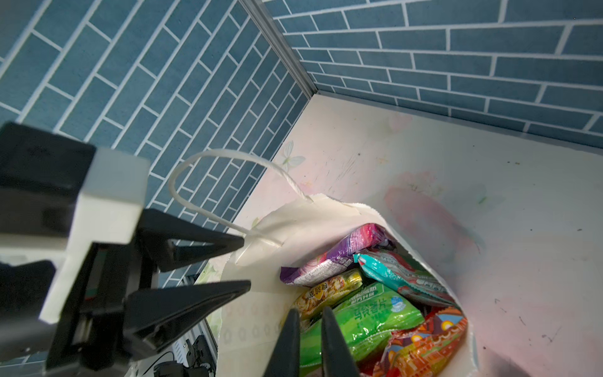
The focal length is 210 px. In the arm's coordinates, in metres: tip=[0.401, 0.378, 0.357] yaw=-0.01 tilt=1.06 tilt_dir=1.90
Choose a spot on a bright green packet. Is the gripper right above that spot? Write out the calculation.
Bright green packet: at (375, 312)
Where the gripper would land: (304, 319)
Gap right in the picture ~ -0.005 m, after correcting for the viewing angle (in raw pixels, the point is right of the landing spot)
Gap up in the picture ~ 0.006 m
Picture right, in the arm's axes = (cos(yaw), sin(yaw)) = (cos(-0.01), sin(-0.01)) = (1.000, -0.010)
Picture up, in the arm's axes = (-sin(yaw), cos(yaw)) = (0.010, 1.000)
Move = gap right * picture right + gap up * picture up = -0.005 * (1.000, -0.010) + 0.006 * (0.010, 1.000) = (-0.005, 0.006) m
Target = tip + move = (0.401, 0.378) + (-0.005, 0.006) = (0.396, 0.384) m
Distance to move = sqrt((-0.005)**2 + 0.006**2) = 0.008 m
Lined up (within 0.02 m)? 0.008 < 0.02, so yes
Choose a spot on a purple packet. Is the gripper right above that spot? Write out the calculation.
Purple packet: at (331, 262)
Where the gripper would land: (304, 319)
Gap right in the picture ~ -0.058 m, after correcting for the viewing angle (in raw pixels, the point is right of the landing spot)
Gap up in the picture ~ 0.061 m
Picture right, in the arm's axes = (cos(yaw), sin(yaw)) = (cos(-0.01), sin(-0.01)) = (1.000, -0.010)
Picture up, in the arm's axes = (-sin(yaw), cos(yaw)) = (0.010, 1.000)
Move = gap right * picture right + gap up * picture up = -0.058 * (1.000, -0.010) + 0.061 * (0.010, 1.000) = (-0.057, 0.062) m
Target = tip + move = (0.401, 0.378) + (-0.057, 0.062) = (0.344, 0.440) m
Distance to move = sqrt((-0.057)**2 + 0.062**2) = 0.084 m
Lined up (within 0.02 m)? 0.084 >= 0.02, so no
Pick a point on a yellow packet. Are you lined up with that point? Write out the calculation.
Yellow packet: at (327, 293)
Where the gripper would land: (304, 319)
Gap right in the picture ~ -0.076 m, after correcting for the viewing angle (in raw pixels, the point is right of the landing spot)
Gap up in the picture ~ 0.029 m
Picture right, in the arm's axes = (cos(yaw), sin(yaw)) = (cos(-0.01), sin(-0.01)) = (1.000, -0.010)
Picture up, in the arm's axes = (-sin(yaw), cos(yaw)) = (0.010, 1.000)
Move = gap right * picture right + gap up * picture up = -0.076 * (1.000, -0.010) + 0.029 * (0.010, 1.000) = (-0.076, 0.030) m
Target = tip + move = (0.401, 0.378) + (-0.076, 0.030) = (0.325, 0.408) m
Distance to move = sqrt((-0.076)**2 + 0.030**2) = 0.082 m
Lined up (within 0.02 m)? 0.082 >= 0.02, so no
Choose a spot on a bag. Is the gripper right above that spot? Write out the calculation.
Bag: at (300, 229)
Where the gripper would land: (304, 319)
Gap right in the picture ~ -0.078 m
Gap up in the picture ~ 0.093 m
Picture right, in the arm's axes = (cos(yaw), sin(yaw)) = (cos(-0.01), sin(-0.01)) = (1.000, -0.010)
Picture up, in the arm's axes = (-sin(yaw), cos(yaw)) = (0.010, 1.000)
Move = gap right * picture right + gap up * picture up = -0.078 * (1.000, -0.010) + 0.093 * (0.010, 1.000) = (-0.077, 0.094) m
Target = tip + move = (0.401, 0.378) + (-0.077, 0.094) = (0.324, 0.472) m
Distance to move = sqrt((-0.077)**2 + 0.094**2) = 0.122 m
Lined up (within 0.02 m)? 0.122 >= 0.02, so no
